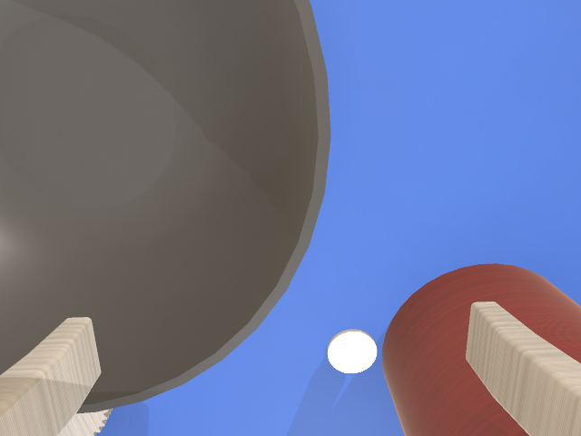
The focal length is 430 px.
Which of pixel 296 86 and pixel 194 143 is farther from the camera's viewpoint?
pixel 194 143

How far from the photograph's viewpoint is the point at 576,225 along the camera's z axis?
0.560 ft

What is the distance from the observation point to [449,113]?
0.156 metres

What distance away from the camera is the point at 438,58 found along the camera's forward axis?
15.0 centimetres

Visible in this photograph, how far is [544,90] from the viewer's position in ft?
0.506

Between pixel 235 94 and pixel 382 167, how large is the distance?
2.39 inches

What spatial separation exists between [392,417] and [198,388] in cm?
8.9

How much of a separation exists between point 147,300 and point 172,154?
52 millimetres

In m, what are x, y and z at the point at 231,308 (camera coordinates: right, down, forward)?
(-0.018, 0.027, 0.129)

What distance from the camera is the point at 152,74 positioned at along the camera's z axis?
146mm

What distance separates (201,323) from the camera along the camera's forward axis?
13.5cm

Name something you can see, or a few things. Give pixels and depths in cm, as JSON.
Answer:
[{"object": "bowl", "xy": [100, 183], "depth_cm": 15.7}, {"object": "coin", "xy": [351, 351], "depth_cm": 18.5}]

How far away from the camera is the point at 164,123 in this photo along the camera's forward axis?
0.495ft

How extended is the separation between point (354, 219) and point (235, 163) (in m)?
0.053

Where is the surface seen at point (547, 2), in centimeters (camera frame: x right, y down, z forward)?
(8.5, -7.1, 14.5)

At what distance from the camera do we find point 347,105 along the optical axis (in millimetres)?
154
